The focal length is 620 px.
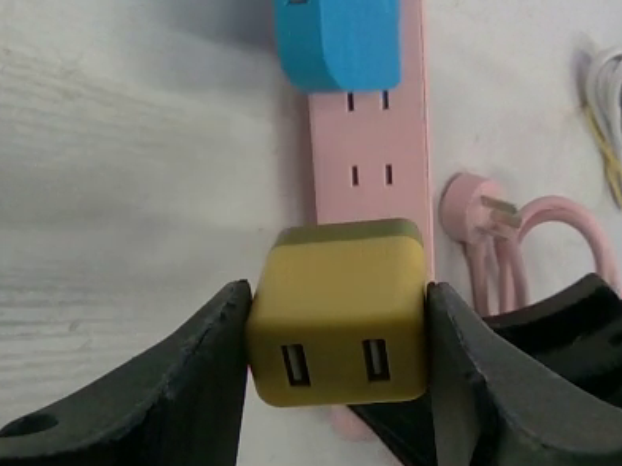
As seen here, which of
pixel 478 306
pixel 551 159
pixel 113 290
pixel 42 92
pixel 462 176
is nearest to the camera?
pixel 42 92

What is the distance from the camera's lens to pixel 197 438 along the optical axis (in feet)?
0.325

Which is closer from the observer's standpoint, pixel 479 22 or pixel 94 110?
pixel 94 110

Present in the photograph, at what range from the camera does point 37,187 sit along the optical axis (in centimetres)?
18.2

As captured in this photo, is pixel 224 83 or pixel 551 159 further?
pixel 551 159

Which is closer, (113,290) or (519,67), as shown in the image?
(113,290)

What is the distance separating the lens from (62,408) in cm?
8.4

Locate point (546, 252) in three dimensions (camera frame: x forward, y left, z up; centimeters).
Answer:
(41.8, -16.4, -1.4)

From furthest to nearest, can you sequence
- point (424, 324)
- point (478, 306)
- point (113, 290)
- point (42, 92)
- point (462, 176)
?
point (478, 306) > point (462, 176) > point (113, 290) > point (42, 92) > point (424, 324)

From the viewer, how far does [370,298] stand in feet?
0.429

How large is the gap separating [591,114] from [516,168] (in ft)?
0.363

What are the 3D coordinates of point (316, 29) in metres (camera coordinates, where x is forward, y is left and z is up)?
(0.174, -0.002, 0.058)

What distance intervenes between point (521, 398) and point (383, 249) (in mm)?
71

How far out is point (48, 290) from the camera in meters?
0.189

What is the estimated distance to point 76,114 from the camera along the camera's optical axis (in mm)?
186

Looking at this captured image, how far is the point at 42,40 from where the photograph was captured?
176 millimetres

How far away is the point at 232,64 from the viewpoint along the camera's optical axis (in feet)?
0.718

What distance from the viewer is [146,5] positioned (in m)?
0.194

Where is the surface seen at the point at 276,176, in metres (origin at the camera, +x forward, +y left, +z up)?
(0.241, 0.013, 0.022)

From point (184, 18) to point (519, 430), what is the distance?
0.178 metres

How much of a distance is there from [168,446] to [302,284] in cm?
6.0

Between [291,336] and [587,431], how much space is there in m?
0.074
